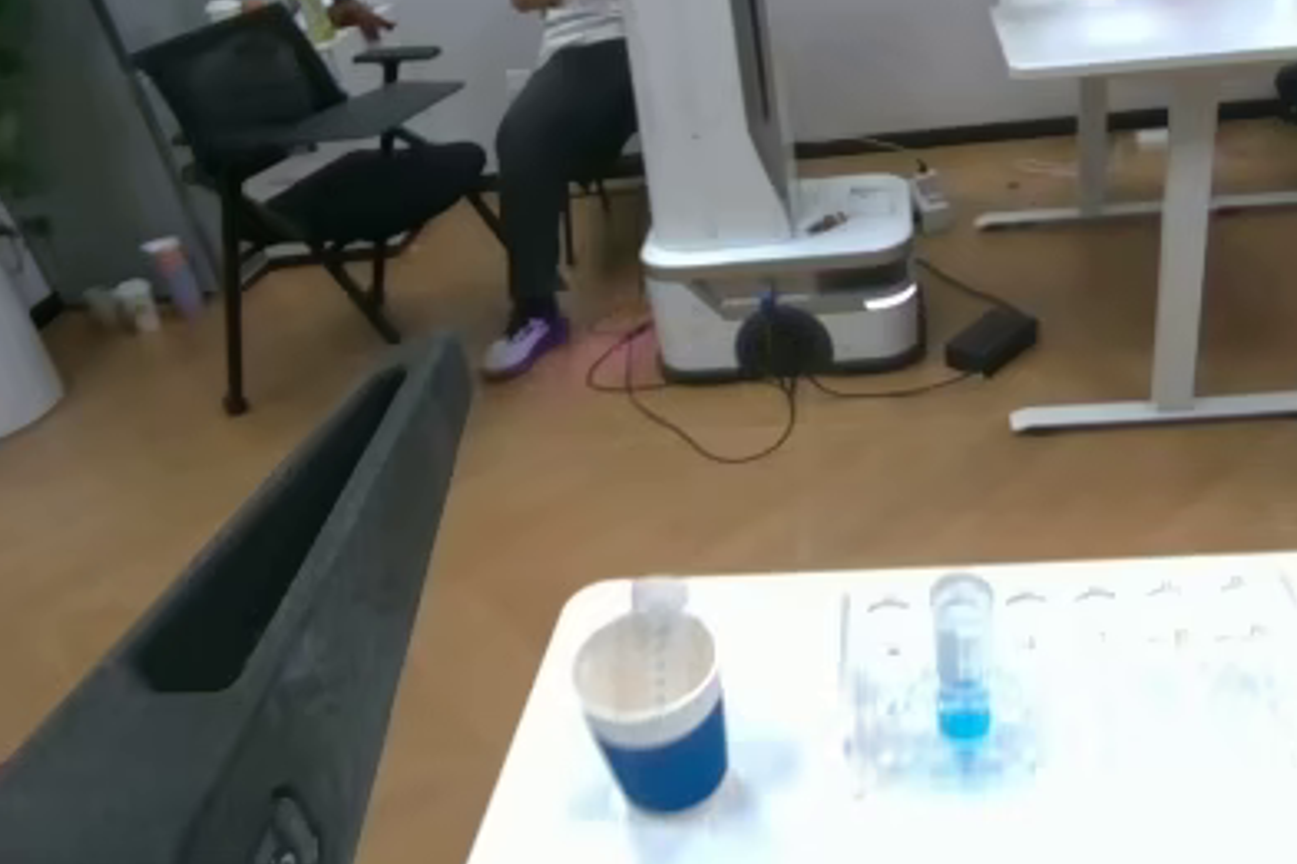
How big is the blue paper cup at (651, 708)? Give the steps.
Real size ≈ 10.4 cm
Edge pixels: (637, 612), (668, 812)
Size in the image = √((668 - 637)² + (812 - 612)²) = 202 px
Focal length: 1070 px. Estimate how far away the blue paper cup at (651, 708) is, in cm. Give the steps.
Depth = focal length × real size / size in the image = 1070 × 10.4 / 202 = 55.1 cm
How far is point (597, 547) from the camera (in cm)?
188.7
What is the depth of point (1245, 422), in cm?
198.7
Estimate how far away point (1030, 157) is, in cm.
328.9
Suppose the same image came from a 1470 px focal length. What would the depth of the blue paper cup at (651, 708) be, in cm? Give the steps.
Depth = focal length × real size / size in the image = 1470 × 10.4 / 202 = 75.7 cm
